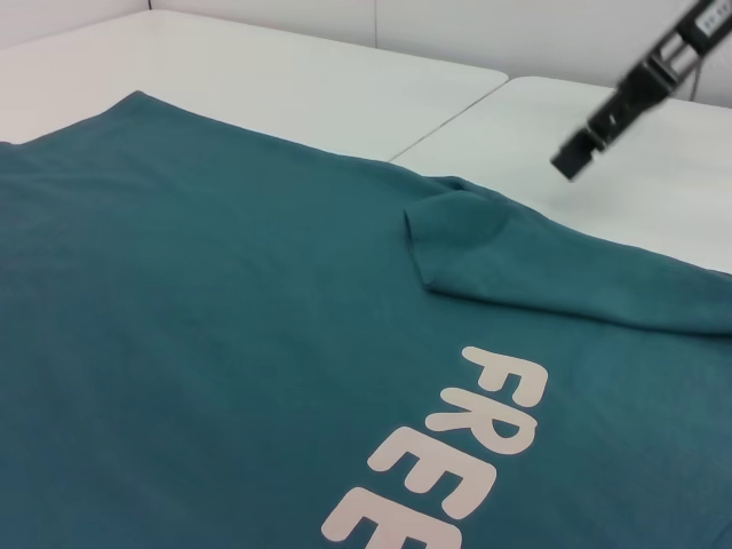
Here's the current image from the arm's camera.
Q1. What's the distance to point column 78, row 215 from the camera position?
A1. 50.7 cm

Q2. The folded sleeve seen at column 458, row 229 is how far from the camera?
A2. 47.9 cm

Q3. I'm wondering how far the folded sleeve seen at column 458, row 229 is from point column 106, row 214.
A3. 25.3 cm

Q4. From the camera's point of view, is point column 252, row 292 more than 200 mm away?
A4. Yes

